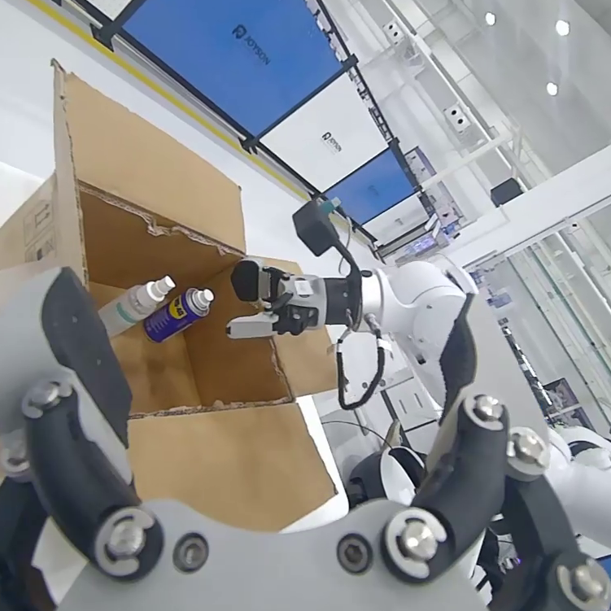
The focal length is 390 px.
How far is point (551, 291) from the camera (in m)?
6.083
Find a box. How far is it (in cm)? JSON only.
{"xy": [128, 208], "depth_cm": 42.8}
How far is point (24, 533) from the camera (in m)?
0.075
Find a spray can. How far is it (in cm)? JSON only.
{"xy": [186, 307], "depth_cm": 52.6}
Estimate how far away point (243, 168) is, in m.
3.017
